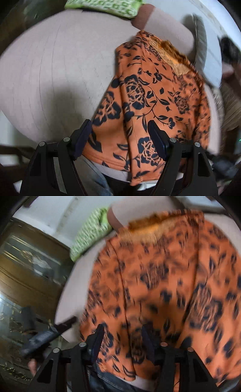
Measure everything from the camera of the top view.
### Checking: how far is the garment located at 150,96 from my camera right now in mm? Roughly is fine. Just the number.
212

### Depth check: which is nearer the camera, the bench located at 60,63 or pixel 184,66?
bench located at 60,63

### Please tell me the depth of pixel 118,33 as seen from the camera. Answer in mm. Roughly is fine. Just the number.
344

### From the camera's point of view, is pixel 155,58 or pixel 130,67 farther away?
pixel 155,58

